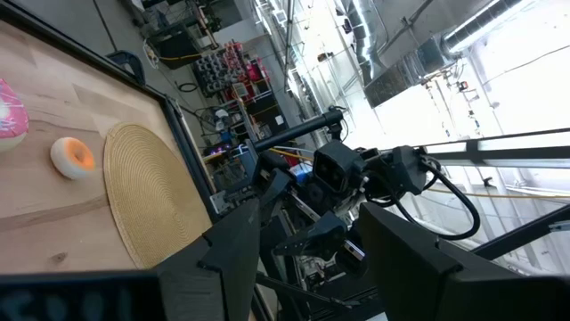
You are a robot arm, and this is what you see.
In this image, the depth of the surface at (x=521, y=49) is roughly 7.9 feet.
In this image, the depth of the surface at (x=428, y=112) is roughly 11.7 feet.
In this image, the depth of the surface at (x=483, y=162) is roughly 9.7 feet.
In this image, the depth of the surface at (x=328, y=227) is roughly 1.0 feet.
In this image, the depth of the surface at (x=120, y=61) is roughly 1.9 feet.
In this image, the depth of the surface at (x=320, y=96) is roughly 16.0 feet.
